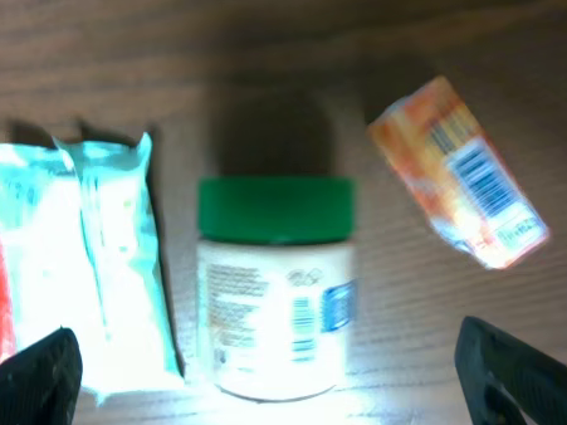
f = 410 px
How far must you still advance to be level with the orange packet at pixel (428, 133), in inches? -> 3.1 in
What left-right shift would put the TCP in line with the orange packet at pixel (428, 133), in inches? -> 2.5 in right
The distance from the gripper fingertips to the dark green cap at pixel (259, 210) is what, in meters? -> 0.062 m
